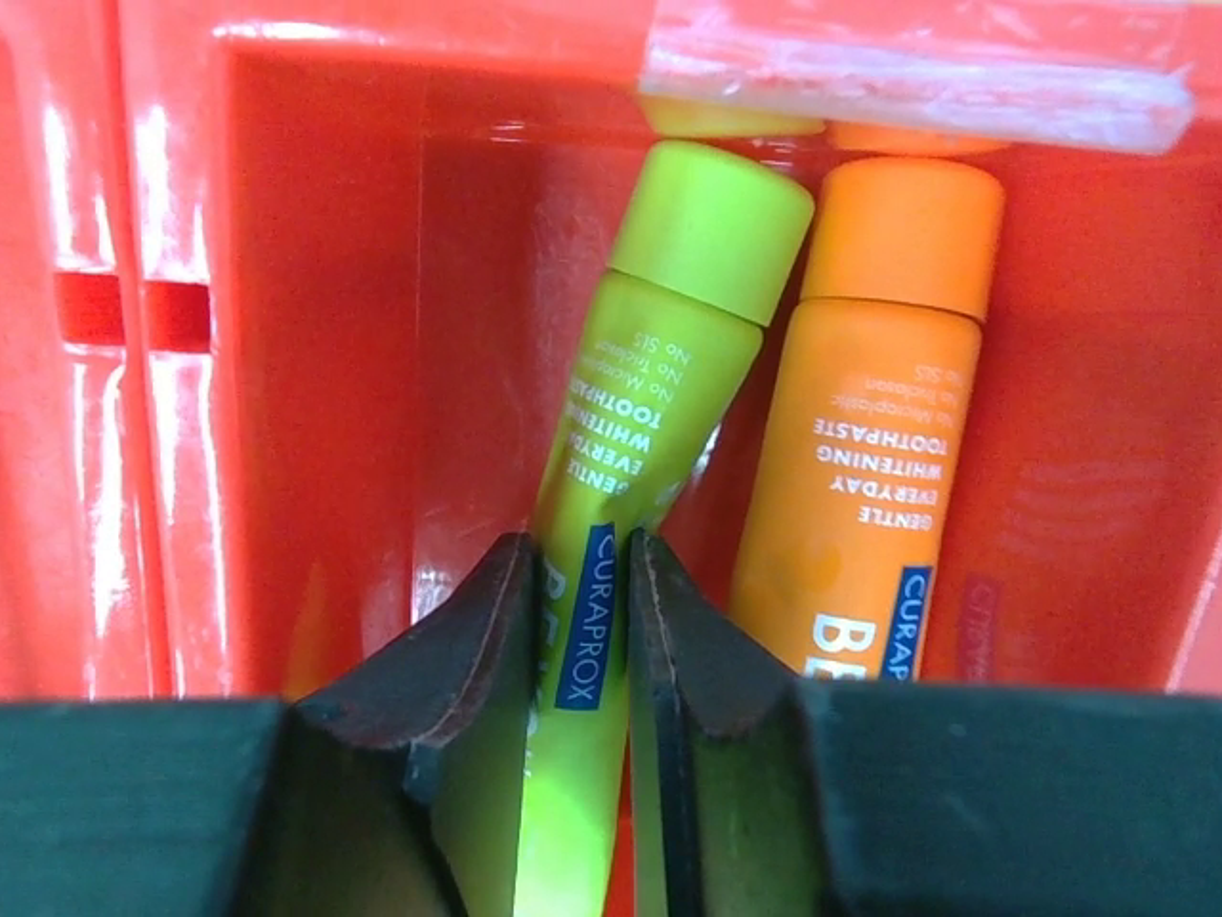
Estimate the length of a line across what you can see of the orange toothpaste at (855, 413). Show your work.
True span: about 2.7 cm
Edges: (774, 398), (961, 434)
Span in pixels = sqrt((961 - 774)^2 + (434 - 398)^2) = 190 px
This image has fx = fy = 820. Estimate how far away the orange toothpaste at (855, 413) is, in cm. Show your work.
Distance from the camera = focal length * true span / span in pixels = 820 * 2.7 / 190 = 11.7 cm
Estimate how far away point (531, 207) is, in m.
0.142
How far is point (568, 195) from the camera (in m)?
0.140
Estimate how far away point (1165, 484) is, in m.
0.094
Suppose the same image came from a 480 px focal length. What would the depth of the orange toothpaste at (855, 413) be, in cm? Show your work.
Distance from the camera = focal length * true span / span in pixels = 480 * 2.7 / 190 = 6.8 cm
